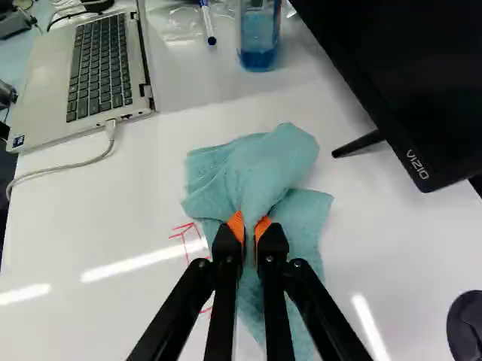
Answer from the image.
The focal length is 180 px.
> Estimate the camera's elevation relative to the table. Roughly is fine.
The camera is at 21 centimetres.
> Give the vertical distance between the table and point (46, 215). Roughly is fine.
It's 0 centimetres up.
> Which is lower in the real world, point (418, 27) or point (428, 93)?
Point (428, 93) is lower.
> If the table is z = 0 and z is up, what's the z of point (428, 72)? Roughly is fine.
Its height is 11 centimetres.
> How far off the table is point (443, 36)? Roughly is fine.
It's 14 centimetres up.
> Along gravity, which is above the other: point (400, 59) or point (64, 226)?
Point (400, 59) is higher.
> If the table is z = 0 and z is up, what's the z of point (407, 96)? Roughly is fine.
Its height is 9 centimetres.
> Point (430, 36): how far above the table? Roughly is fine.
It's 13 centimetres up.
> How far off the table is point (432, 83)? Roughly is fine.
Its height is 11 centimetres.
